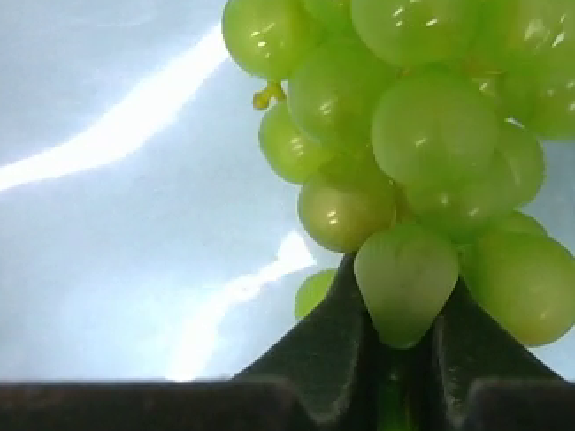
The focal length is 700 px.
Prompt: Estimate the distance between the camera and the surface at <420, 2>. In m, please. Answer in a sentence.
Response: The range from the camera to the surface at <420, 2> is 0.100 m.

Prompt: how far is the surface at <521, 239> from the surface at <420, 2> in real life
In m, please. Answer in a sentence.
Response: The distance of the surface at <420, 2> from the surface at <521, 239> is about 0.043 m.

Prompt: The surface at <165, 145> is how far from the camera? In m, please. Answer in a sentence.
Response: As far as I can tell, the surface at <165, 145> is 0.177 m from the camera.

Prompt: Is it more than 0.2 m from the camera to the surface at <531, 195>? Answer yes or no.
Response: No.

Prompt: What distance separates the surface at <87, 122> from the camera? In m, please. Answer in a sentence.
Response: The surface at <87, 122> has a depth from the camera of 0.176 m.

